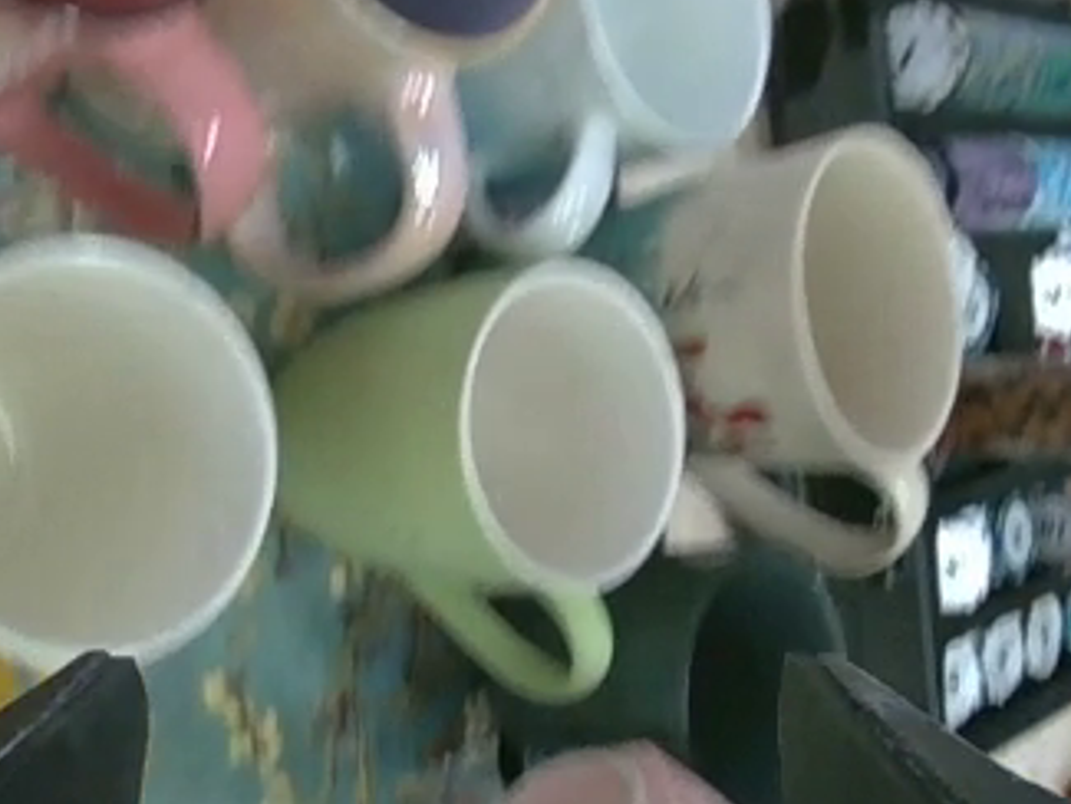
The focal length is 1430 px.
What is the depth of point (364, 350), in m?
0.371
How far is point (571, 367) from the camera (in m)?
0.392
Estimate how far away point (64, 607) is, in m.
0.290
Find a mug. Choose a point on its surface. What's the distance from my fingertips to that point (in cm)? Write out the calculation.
Where the fingertips would meet: pixel (458, 693), depth ≈ 14.9 cm
Mug: pixel (535, 443), depth ≈ 40.4 cm
Forward = object depth - fingertip depth = 40.4 - 14.9 = 25.5 cm
Right of the fingertips ≈ 2.2 cm
Down from the fingertips ≈ -3.8 cm
Straight-line distance = sqrt(forward^2 + right^2 + down^2) = sqrt(25.5^2 + 2.2^2 + (-3.8)^2) = 25.9 cm
